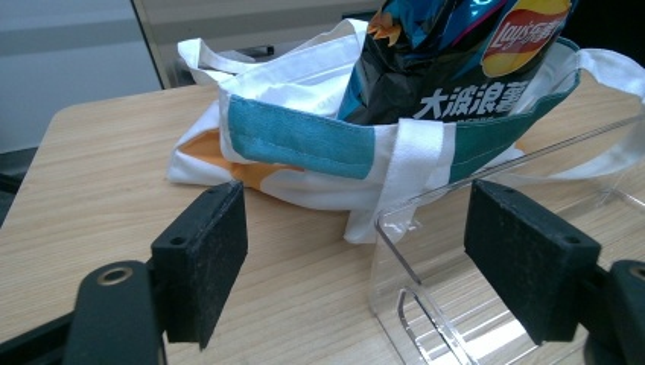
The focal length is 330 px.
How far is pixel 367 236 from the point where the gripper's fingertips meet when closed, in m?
0.102

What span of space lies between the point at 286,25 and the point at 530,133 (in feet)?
4.042

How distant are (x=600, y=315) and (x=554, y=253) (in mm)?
13

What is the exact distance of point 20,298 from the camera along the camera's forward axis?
0.219 m

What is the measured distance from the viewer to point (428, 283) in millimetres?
222

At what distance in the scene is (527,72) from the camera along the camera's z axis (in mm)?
215

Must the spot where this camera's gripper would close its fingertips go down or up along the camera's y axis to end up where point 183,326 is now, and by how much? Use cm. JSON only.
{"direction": "down", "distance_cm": 2.5}

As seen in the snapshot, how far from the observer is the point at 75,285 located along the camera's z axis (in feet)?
0.745

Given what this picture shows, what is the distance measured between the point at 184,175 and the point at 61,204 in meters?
0.109

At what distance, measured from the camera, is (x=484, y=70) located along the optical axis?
19.6 cm

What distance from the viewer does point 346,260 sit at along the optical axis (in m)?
0.239

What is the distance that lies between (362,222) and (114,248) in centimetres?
18.9

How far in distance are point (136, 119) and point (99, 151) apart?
6.8cm

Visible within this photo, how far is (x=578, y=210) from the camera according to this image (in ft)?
0.887

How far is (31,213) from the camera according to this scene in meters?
0.280

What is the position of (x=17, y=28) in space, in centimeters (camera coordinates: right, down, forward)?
(-97.4, -49.3, 105.2)

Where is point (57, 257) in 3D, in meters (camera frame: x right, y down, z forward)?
(-0.198, 0.057, 0.244)

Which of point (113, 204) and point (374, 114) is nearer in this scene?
point (374, 114)

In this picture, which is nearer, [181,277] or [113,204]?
[181,277]

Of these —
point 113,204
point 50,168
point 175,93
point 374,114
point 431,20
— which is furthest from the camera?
point 175,93

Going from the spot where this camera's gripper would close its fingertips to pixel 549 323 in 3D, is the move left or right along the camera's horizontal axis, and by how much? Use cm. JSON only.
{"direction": "right", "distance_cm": 3.8}

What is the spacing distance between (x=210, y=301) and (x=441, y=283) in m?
0.185

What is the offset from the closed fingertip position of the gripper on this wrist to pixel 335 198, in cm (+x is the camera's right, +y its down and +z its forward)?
(-0.1, 0.5, 11.8)

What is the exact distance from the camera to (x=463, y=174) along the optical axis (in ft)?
0.664

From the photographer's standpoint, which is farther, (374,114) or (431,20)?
(374,114)

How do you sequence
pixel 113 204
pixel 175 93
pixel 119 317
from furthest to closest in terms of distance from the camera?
pixel 175 93 > pixel 113 204 > pixel 119 317

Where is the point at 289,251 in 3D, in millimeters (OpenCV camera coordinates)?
(-24, 52, 246)
